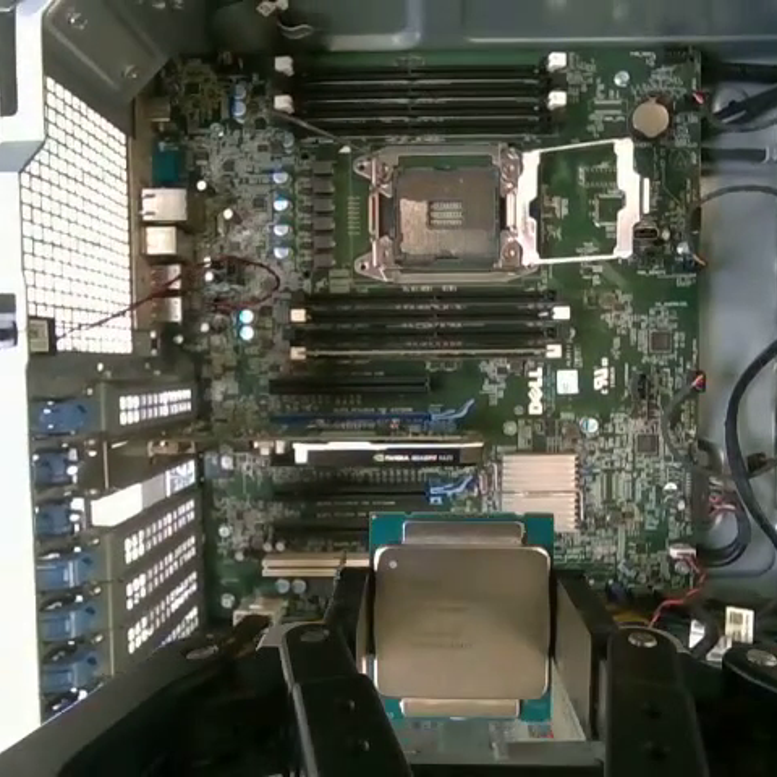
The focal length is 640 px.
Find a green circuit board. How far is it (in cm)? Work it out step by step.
Position in the image: (384, 311)
Endpoints: (194, 336), (697, 321)
Size in the image = sqrt((697 - 194)**2 + (336 - 321)**2) = 503 px
True size ~ 28.7 cm
Distance = focal length * true size / size in the image = 640 * 28.7 / 503 = 36.5 cm
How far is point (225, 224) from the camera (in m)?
0.36
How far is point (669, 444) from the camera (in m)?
0.36
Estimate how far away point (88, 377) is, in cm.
27.8
